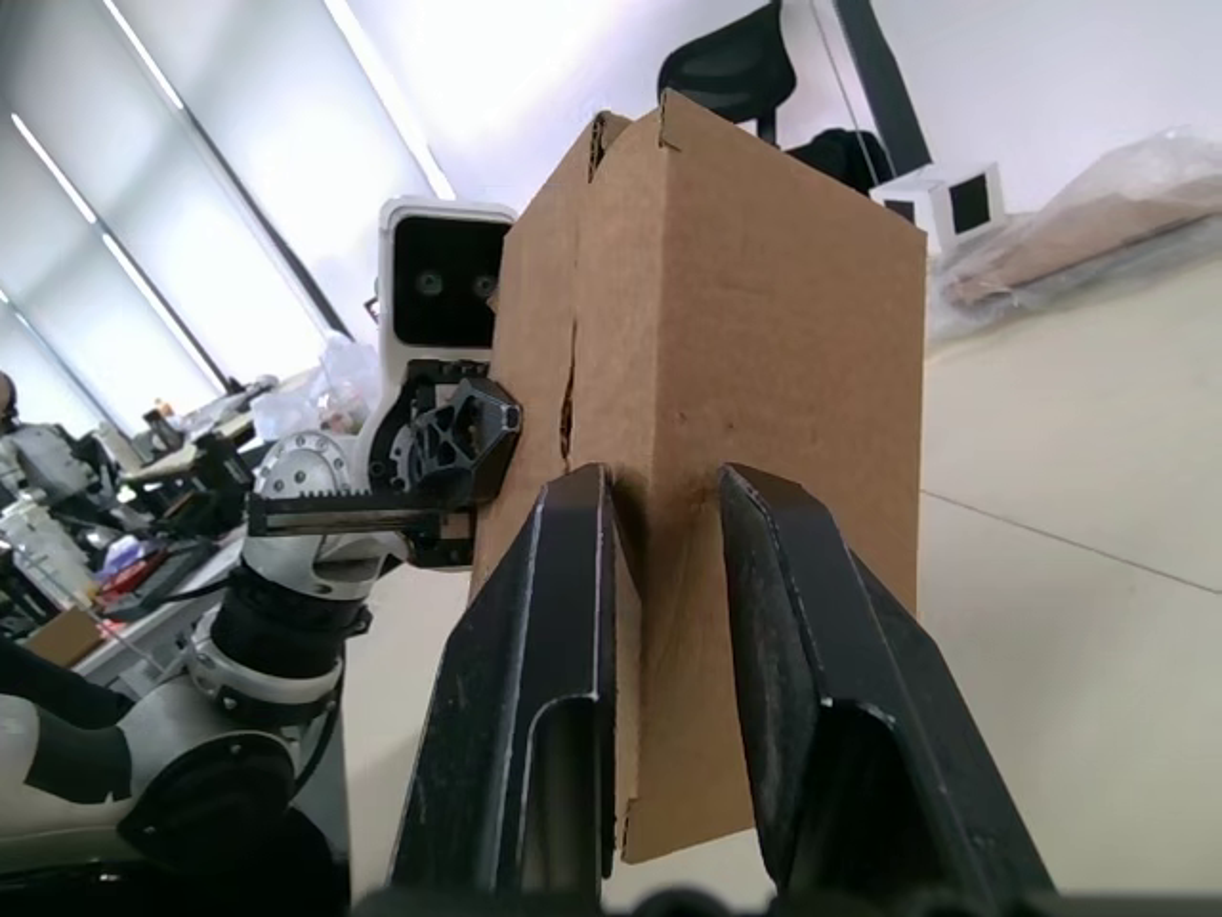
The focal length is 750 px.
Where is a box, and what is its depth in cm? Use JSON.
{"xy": [711, 306], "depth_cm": 10.5}
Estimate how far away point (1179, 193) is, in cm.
56.5
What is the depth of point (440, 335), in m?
0.234
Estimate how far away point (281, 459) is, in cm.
31.5
